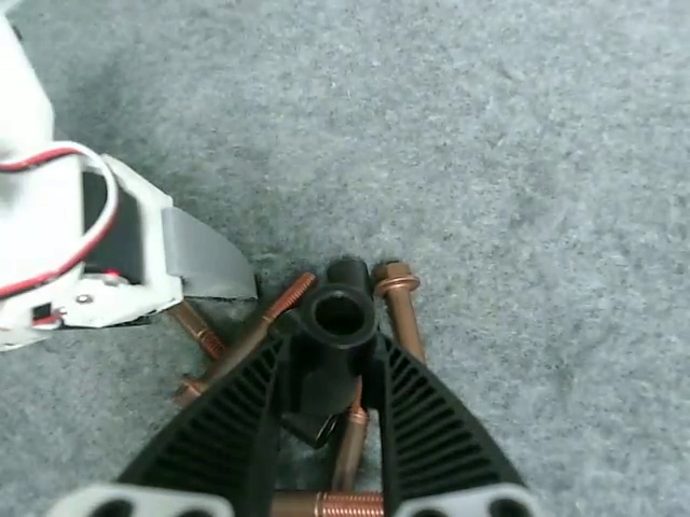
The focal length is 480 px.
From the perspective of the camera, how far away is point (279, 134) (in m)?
0.258

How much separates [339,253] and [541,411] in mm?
105

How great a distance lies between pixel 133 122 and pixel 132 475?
9.55 inches

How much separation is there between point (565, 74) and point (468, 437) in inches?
8.91

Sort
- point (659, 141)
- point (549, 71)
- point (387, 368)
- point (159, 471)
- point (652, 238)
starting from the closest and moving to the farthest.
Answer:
1. point (159, 471)
2. point (387, 368)
3. point (652, 238)
4. point (659, 141)
5. point (549, 71)

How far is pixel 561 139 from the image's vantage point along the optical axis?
237 millimetres

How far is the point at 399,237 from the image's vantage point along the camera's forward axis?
22.1 centimetres

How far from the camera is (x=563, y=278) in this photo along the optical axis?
204 millimetres

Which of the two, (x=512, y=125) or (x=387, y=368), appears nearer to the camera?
(x=387, y=368)

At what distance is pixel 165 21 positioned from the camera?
312mm

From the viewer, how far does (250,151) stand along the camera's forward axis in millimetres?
254

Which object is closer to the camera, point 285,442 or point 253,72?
point 285,442

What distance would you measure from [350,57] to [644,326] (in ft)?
0.666

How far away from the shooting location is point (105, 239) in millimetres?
129

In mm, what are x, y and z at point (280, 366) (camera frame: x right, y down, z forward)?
(-18, 25, 113)

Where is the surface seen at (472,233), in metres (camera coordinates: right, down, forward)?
(0.052, -0.012, 0.218)

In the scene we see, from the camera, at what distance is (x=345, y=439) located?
17.8 cm

